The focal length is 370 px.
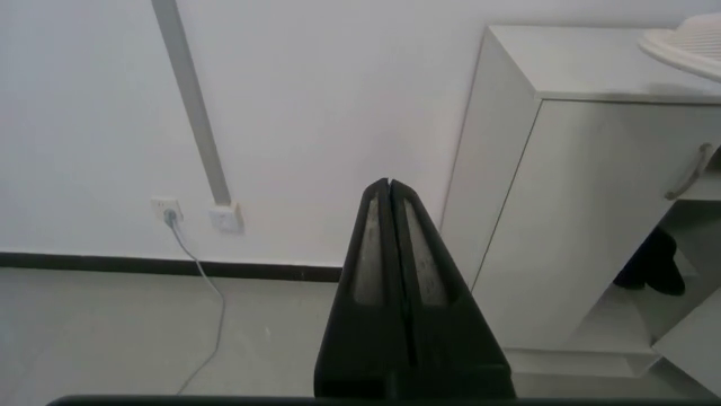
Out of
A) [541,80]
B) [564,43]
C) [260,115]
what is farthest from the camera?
[260,115]

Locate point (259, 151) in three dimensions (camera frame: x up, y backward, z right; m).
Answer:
(0.112, -0.752, -0.203)

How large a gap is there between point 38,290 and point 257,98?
828 mm

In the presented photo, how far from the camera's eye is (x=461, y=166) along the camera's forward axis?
710 millimetres

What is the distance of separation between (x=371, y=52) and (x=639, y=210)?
468 mm

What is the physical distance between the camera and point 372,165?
30.38 inches

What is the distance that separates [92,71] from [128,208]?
12.95 inches

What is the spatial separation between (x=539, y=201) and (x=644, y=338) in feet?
1.849

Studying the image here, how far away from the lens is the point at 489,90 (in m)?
0.560

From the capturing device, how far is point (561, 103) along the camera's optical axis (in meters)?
0.405

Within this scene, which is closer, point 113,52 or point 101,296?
point 113,52

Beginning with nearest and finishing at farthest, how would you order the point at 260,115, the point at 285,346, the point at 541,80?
1. the point at 541,80
2. the point at 260,115
3. the point at 285,346

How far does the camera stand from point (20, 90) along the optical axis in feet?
2.223

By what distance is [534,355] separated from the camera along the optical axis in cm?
90.9

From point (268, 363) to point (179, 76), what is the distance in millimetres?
643

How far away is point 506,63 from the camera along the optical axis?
1.619ft

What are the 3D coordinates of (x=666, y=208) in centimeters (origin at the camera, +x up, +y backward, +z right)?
(-0.1, -50.9, 42.4)

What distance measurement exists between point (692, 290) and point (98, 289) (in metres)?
1.348

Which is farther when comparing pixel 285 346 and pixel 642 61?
pixel 285 346

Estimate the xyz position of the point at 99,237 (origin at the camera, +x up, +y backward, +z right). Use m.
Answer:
(-0.077, -0.934, -0.659)

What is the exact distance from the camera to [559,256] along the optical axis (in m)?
0.580

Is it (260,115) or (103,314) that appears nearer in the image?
(260,115)

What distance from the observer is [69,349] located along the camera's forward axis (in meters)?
0.870
